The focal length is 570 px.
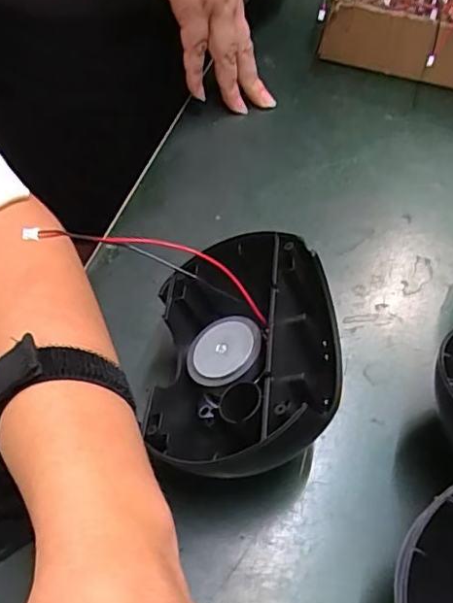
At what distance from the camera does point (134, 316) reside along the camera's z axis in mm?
363

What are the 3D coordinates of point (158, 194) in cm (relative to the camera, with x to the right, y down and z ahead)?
(-5.0, -7.9, 43.4)

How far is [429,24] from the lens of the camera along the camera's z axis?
469 mm

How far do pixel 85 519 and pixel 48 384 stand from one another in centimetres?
6.7

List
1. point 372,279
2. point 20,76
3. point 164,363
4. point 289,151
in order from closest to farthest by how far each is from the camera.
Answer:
point 164,363 < point 372,279 < point 289,151 < point 20,76

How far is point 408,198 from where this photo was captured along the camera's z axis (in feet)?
1.413

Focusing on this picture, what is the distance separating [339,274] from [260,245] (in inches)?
3.89

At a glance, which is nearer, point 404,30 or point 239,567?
point 239,567

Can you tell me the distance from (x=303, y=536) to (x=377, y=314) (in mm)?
154

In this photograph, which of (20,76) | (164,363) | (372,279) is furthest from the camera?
(20,76)

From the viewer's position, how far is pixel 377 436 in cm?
31.7

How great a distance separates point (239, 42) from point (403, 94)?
0.493 feet

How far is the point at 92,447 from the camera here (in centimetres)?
21.5

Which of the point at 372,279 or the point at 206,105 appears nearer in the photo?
the point at 372,279

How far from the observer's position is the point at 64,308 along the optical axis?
27.9 centimetres

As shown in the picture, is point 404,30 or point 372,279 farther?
point 404,30

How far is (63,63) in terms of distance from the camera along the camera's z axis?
506mm

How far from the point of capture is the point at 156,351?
1.144 feet

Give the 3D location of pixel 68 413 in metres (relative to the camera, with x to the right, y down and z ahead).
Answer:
(-0.064, 0.045, 0.227)

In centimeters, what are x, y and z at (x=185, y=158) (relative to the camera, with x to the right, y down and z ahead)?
(-3.2, -11.0, 45.5)

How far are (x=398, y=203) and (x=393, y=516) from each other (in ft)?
0.774

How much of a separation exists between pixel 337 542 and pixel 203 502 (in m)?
0.073

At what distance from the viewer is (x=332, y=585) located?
0.871 ft
